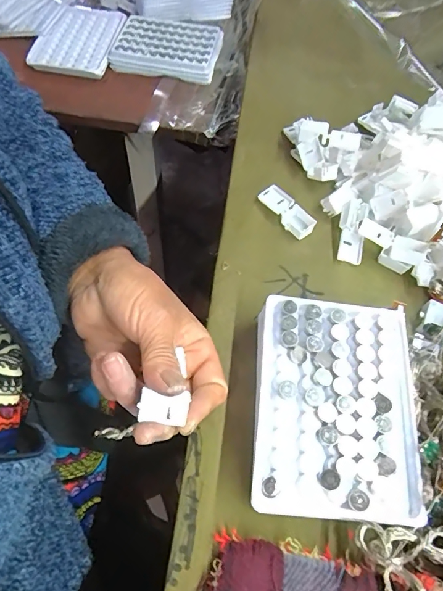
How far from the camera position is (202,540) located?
0.241m

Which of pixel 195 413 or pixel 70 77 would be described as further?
pixel 70 77

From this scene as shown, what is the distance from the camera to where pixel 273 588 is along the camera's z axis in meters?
0.218

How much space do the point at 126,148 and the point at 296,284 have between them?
381mm

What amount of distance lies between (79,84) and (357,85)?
0.329 m

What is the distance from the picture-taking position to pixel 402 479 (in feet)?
0.776

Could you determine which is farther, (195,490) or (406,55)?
(406,55)

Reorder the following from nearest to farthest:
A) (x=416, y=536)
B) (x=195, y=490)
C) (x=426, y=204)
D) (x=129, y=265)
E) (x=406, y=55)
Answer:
(x=416, y=536), (x=195, y=490), (x=129, y=265), (x=426, y=204), (x=406, y=55)

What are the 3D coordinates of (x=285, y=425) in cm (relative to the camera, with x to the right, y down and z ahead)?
(3.8, 7.8, 24.9)

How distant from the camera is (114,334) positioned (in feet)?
0.905

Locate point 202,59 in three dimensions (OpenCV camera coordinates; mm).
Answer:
(-24, -287, 509)

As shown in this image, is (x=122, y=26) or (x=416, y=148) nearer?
(x=416, y=148)

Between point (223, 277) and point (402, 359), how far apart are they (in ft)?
0.468

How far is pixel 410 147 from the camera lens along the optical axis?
0.332m

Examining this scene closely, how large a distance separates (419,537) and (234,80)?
0.500m

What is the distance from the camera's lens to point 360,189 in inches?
14.55

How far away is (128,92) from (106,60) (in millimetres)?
52

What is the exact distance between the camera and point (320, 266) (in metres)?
0.341

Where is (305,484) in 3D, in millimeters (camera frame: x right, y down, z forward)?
(47, 106, 234)

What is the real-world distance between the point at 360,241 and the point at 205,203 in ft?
2.875

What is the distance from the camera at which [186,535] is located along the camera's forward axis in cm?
24.3

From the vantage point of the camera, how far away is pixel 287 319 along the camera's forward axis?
27.5 centimetres

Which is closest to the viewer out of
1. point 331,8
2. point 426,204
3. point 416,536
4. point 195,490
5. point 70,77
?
point 416,536
